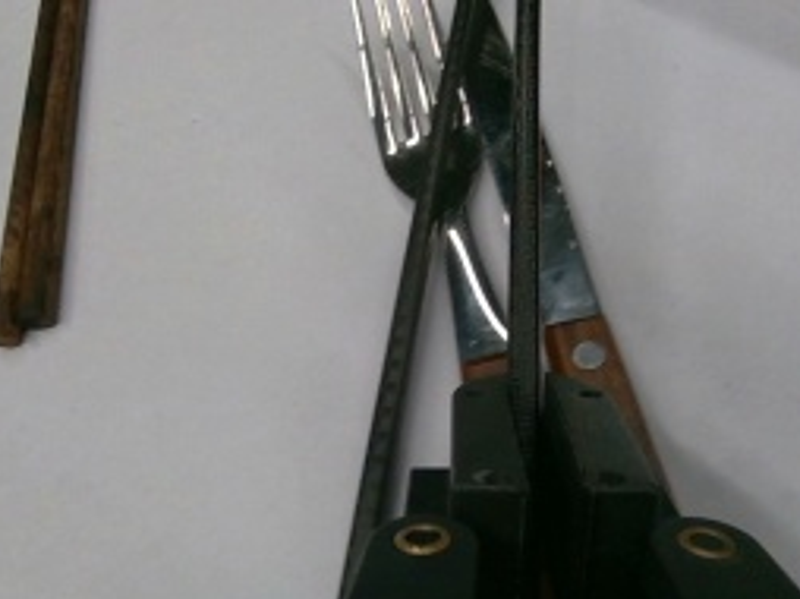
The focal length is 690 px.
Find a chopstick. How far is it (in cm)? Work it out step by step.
Pixel: (26, 291)
Edges: (12, 169), (72, 177)
Apparent size = √((72 - 12)² + (177 - 169)²) = 61 px
True size ≈ 1.5 cm
Depth = focal length × true size / apparent size = 690 × 1.5 / 61 = 17.0 cm
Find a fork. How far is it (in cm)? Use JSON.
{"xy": [398, 89], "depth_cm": 17.5}
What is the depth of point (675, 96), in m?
0.163
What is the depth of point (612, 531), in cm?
6.7
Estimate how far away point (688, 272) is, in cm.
14.4
